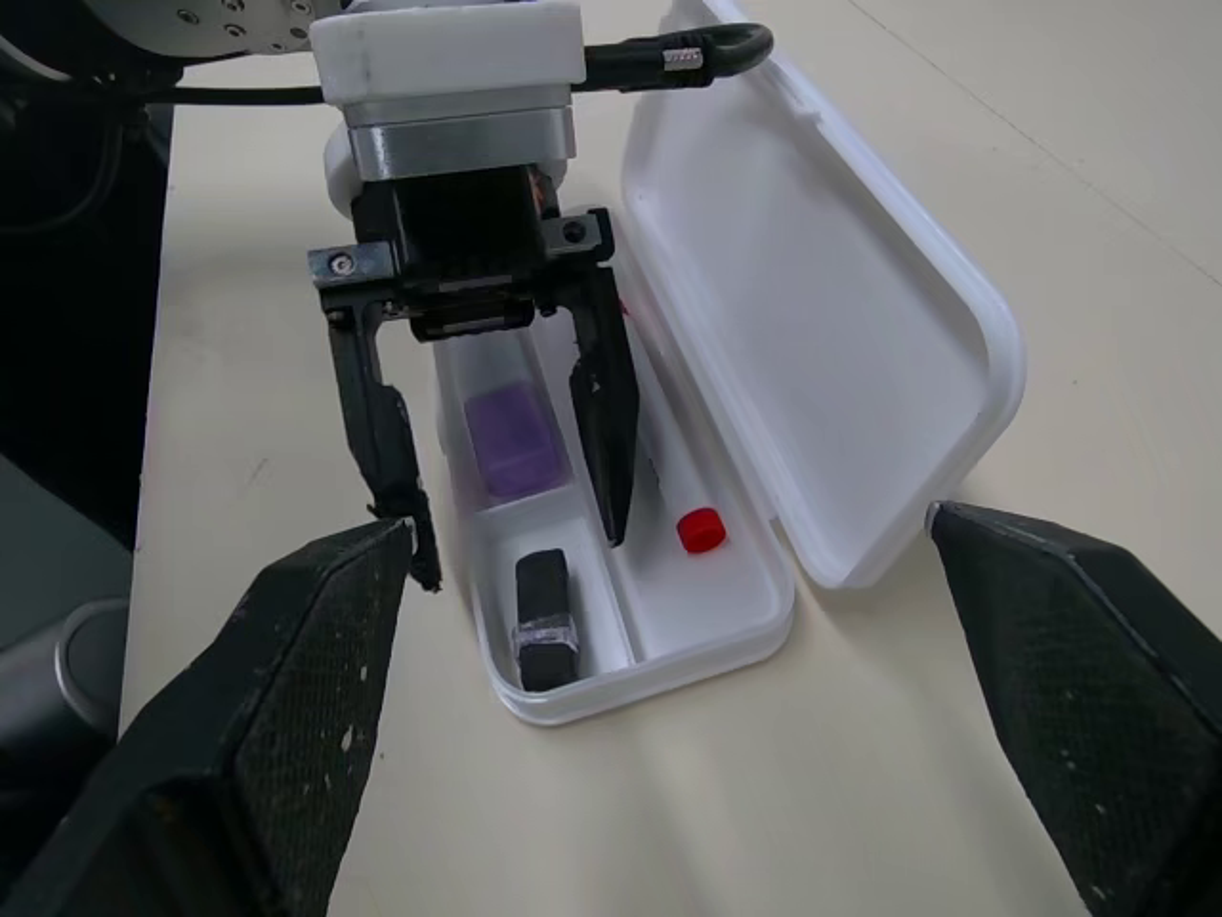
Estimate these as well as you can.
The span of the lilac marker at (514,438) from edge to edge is twenty-seven millimetres.
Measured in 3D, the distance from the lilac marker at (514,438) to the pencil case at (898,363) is one hundred twenty-one millimetres.
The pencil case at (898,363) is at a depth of one hundred seventy-seven millimetres.
